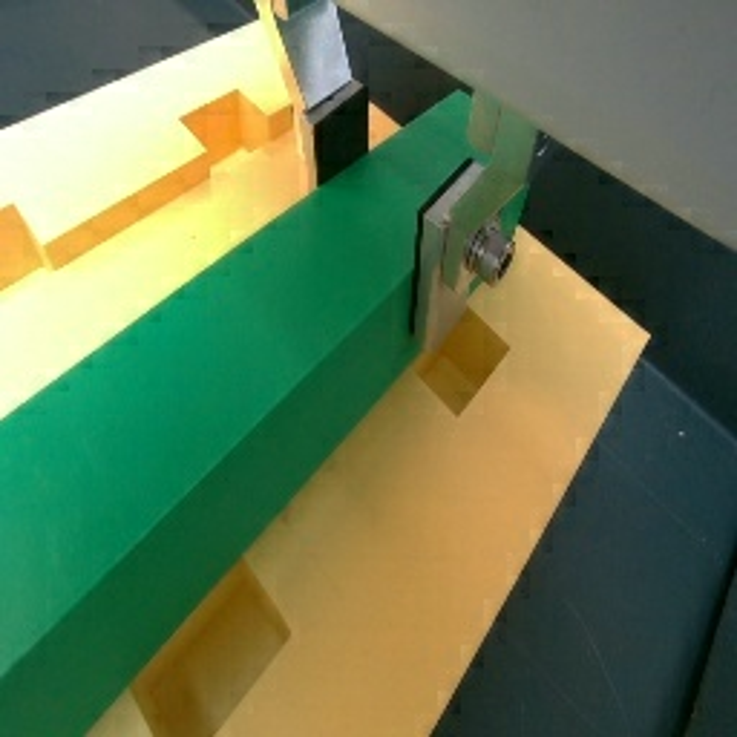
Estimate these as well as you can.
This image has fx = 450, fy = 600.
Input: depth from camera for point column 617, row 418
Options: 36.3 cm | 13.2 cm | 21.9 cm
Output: 21.9 cm
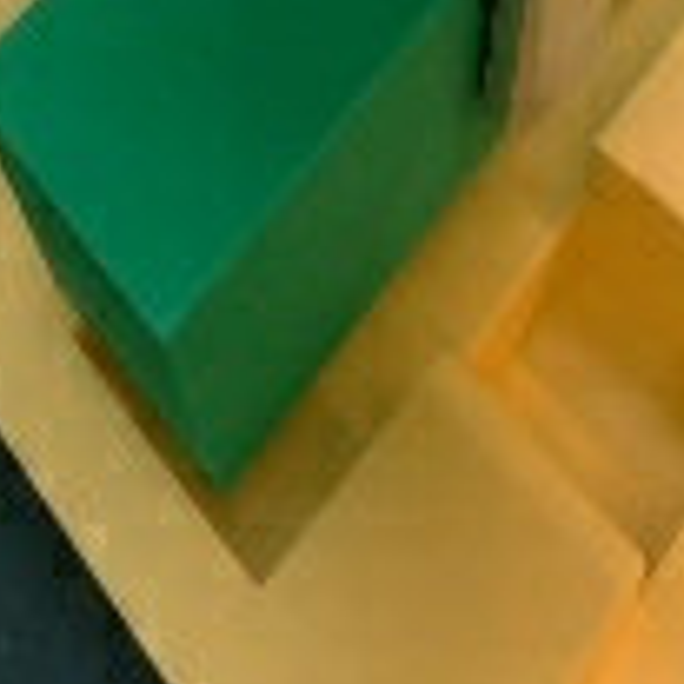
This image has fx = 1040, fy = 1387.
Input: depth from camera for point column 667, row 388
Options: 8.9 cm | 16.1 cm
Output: 16.1 cm
